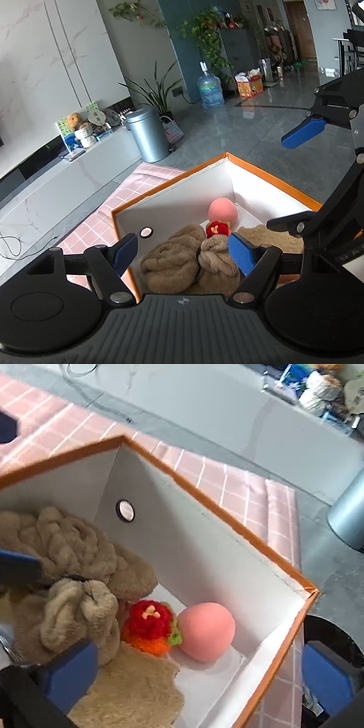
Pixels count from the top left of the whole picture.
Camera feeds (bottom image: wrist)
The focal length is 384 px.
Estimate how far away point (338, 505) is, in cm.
150.7
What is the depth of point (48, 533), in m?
0.247
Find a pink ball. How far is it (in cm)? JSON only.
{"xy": [207, 628], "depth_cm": 30.7}
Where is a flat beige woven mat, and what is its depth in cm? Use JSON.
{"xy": [130, 696], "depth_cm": 23.7}
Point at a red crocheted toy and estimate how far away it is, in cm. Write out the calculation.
Pixel: (149, 621)
Edges: (141, 651), (158, 601)
Size in pixels = √((158 − 141)² + (651 − 601)²) = 53 px
Actual size ≈ 4.0 cm
Depth = focal length × actual size / size in pixels = 384 × 4.0 / 53 = 29.0 cm
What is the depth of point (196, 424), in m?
1.504
